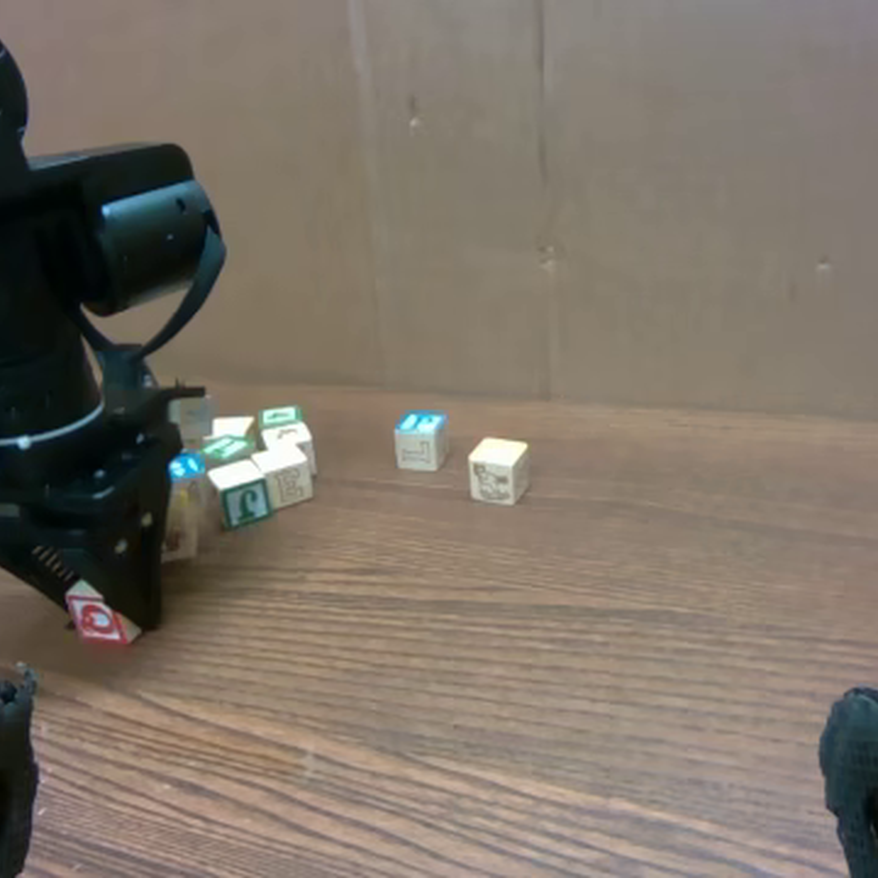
Q1. After a 90-degree clockwise rotation of the image, is the white cube at column 498, row 459 positioned below or above the spoon-marked cube at column 240, row 486?
A: below
B: above
A1. A

Q2. From the camera's viewpoint, on which side of the spoon-marked cube at column 240, row 486 is the white cube at column 498, row 459 not located: left or right?
A: left
B: right
A2. A

